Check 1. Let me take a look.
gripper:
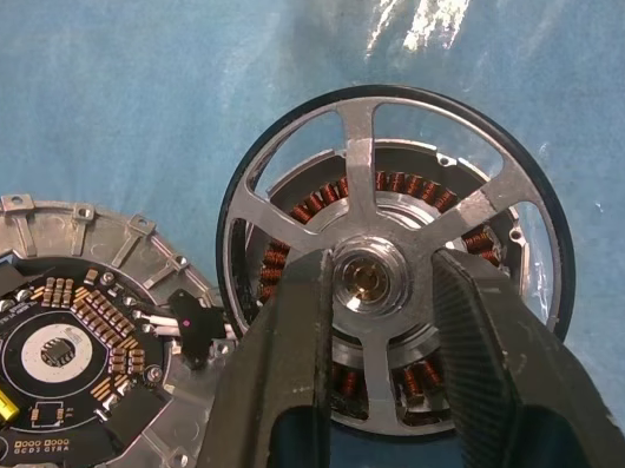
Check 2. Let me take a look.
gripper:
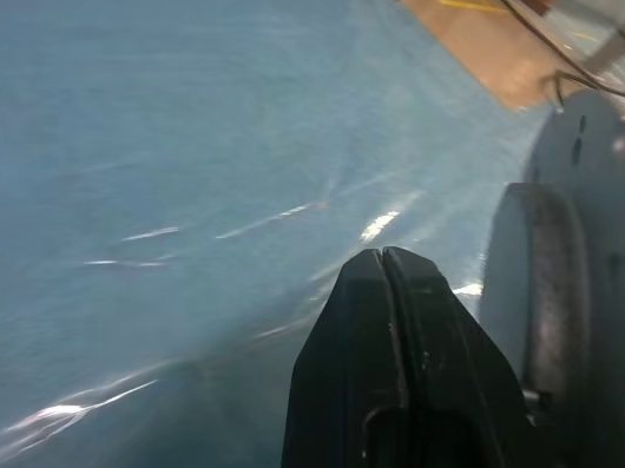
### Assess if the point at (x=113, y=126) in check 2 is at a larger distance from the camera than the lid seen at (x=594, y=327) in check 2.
yes

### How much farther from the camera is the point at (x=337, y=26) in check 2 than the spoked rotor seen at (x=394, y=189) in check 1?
0.167 m

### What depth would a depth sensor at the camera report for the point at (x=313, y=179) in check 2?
0.201 m

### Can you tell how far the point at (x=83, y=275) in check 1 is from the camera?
0.136 m

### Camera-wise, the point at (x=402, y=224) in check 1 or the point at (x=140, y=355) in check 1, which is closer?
the point at (x=402, y=224) in check 1

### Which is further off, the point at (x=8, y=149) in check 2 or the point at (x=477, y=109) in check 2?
the point at (x=477, y=109) in check 2

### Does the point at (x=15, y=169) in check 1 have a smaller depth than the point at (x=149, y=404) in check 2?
no

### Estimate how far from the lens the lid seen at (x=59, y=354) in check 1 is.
0.120 m

